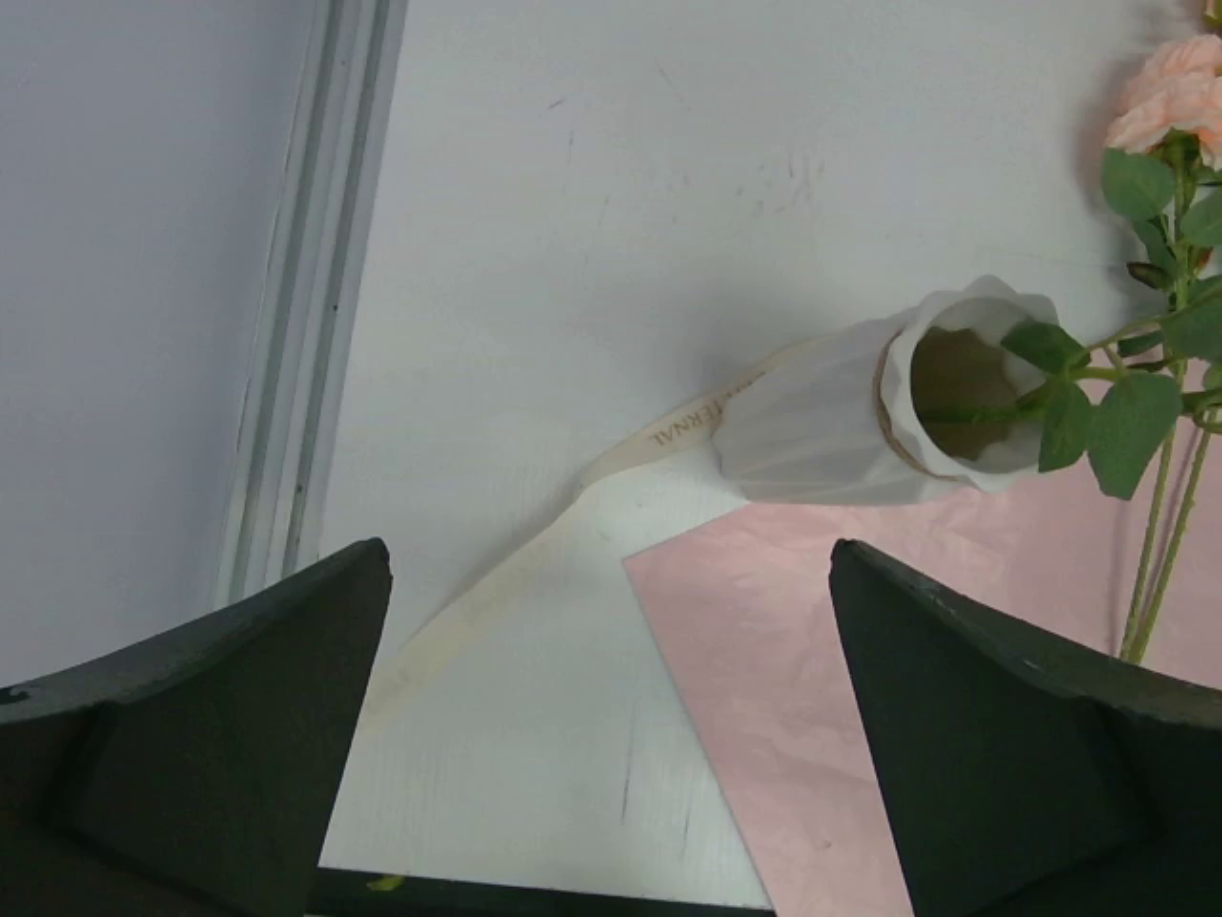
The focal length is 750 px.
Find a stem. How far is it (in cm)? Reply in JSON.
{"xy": [1190, 491], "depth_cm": 49.9}
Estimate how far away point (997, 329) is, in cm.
26.1
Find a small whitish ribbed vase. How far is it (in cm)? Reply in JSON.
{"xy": [825, 430], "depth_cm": 29.5}
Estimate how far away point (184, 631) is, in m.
0.10
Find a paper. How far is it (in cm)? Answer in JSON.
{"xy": [736, 602], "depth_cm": 47.2}
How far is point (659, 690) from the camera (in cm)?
46.5
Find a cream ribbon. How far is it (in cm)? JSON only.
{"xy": [690, 425], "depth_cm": 47.5}
